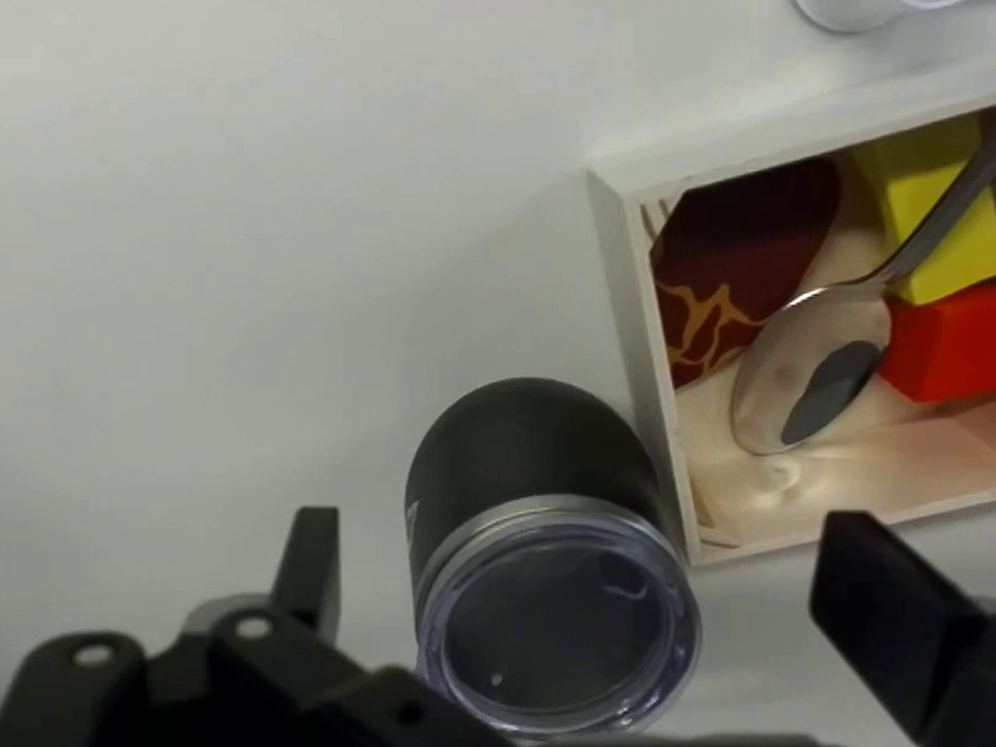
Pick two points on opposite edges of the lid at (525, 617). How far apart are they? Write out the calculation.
Real span ~ 7.8 cm
Edges: (419, 617), (698, 617)
Apparent span = 698 - 419 = 279 px
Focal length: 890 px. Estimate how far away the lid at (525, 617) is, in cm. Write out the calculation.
Distance from the camera = focal length * real span / apparent span = 890 * 7.8 / 279 = 24.9 cm
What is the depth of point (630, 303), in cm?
28.7
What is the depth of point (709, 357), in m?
0.324
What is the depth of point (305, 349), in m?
0.339
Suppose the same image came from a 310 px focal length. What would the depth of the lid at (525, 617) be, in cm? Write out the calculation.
Distance from the camera = focal length * real span / apparent span = 310 * 7.8 / 279 = 8.7 cm
